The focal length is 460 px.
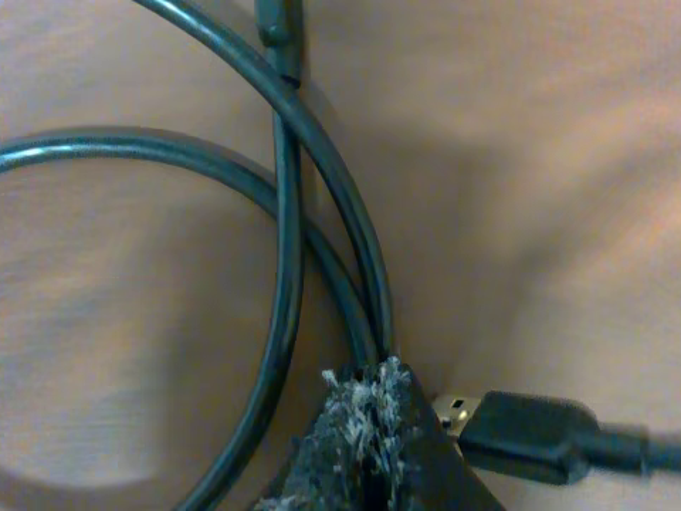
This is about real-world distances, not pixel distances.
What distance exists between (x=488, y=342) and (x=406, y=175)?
4.3 centimetres

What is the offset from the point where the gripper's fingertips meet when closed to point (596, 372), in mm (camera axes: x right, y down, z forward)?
(53, -8, 6)

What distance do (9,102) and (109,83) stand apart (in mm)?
24

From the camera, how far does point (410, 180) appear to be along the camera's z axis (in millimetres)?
107

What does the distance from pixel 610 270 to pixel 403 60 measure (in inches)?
2.74

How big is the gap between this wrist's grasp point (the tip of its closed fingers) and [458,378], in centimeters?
2.4

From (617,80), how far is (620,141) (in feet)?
0.052

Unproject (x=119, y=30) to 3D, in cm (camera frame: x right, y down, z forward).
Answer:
(-5.4, -5.5, 11.4)

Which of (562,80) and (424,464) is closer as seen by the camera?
(424,464)

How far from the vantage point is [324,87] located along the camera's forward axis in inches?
4.35

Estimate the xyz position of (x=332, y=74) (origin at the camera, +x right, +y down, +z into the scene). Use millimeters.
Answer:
(-2, -44, 111)

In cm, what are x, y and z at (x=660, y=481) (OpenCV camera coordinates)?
(7.3, 5.2, 10.1)

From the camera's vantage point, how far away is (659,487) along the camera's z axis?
10.0cm

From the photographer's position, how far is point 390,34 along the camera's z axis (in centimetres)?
11.1

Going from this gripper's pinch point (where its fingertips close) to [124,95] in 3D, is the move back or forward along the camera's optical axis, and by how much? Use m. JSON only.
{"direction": "forward", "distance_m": 0.018}

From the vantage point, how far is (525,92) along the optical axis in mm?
109

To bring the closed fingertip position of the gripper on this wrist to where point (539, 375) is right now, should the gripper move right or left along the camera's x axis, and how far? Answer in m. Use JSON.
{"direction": "right", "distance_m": 0.040}

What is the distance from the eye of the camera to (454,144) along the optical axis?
107mm

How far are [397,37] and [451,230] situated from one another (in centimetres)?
4.9

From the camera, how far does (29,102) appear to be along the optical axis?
0.112 meters

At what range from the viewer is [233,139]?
0.113 meters

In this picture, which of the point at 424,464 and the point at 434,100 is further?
the point at 434,100

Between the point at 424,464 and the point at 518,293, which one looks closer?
the point at 424,464

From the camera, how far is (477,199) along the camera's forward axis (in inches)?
4.16

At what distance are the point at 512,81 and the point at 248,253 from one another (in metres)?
0.076
